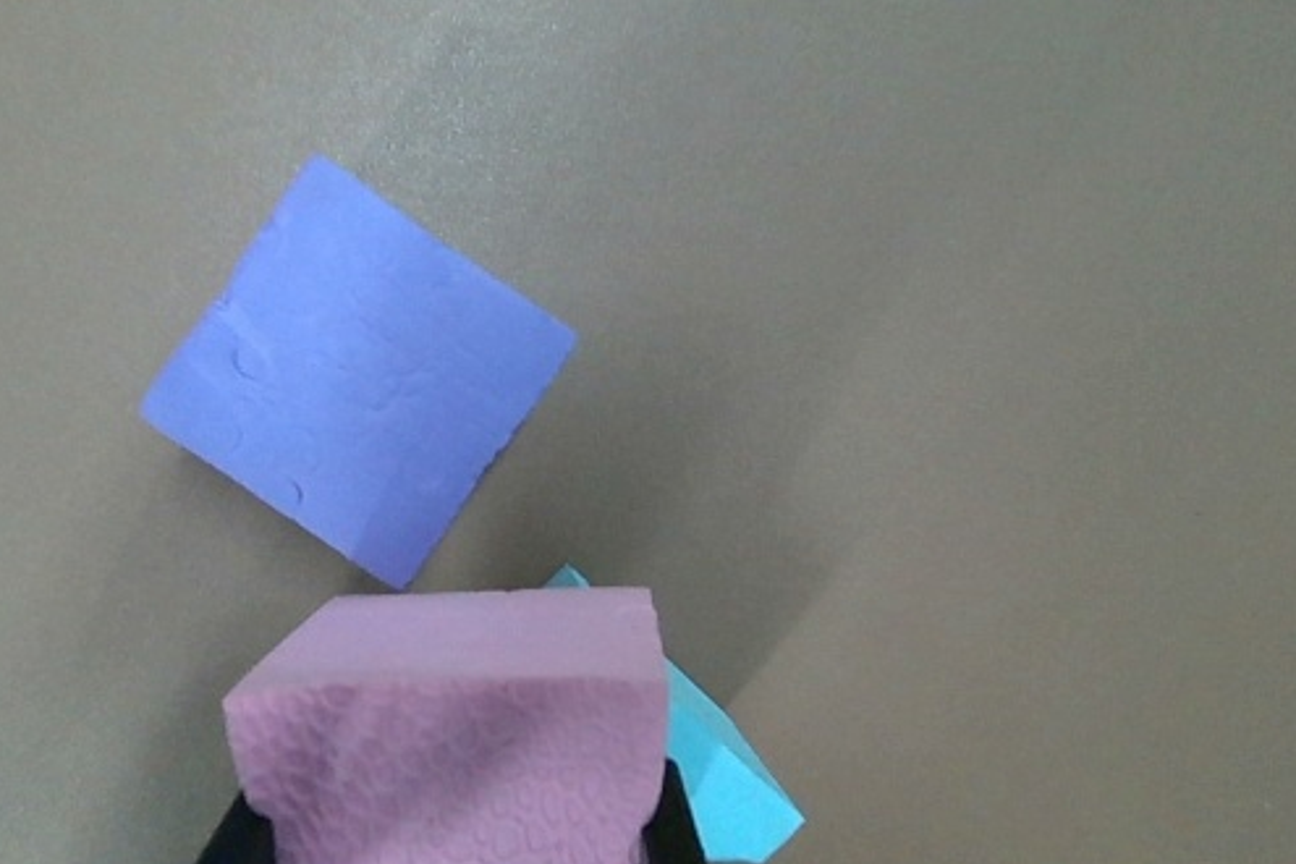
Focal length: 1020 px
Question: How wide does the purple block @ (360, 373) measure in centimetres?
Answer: 5.8 centimetres.

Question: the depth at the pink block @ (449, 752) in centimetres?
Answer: 13.6 centimetres.

